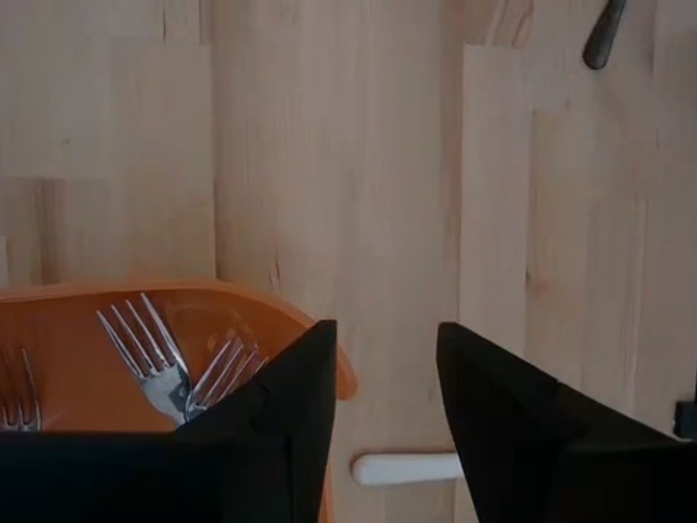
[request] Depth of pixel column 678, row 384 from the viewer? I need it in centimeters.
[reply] 33.4
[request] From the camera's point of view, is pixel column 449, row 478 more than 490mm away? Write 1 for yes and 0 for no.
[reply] 0
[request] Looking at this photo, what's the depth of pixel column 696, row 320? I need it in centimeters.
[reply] 33.4
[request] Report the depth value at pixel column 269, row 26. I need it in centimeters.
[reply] 23.9
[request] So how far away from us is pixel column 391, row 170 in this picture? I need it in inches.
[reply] 10.3
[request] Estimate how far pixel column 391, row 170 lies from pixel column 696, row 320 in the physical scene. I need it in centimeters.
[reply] 25.6
